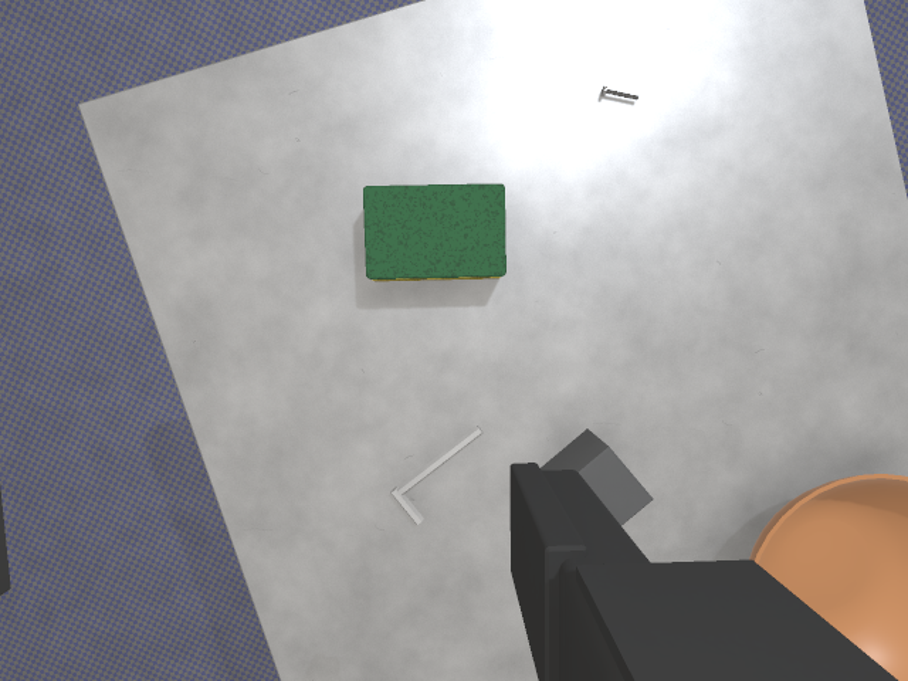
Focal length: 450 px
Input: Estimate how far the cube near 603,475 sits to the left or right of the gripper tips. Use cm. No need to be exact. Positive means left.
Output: -14
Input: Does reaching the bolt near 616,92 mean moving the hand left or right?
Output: right
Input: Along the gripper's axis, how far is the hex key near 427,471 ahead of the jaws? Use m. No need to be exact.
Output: 0.23
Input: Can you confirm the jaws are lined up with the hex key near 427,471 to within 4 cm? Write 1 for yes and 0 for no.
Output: 0
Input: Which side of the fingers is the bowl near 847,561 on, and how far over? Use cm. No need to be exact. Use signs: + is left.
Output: -34
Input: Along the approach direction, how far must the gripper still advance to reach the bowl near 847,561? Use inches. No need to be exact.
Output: 9
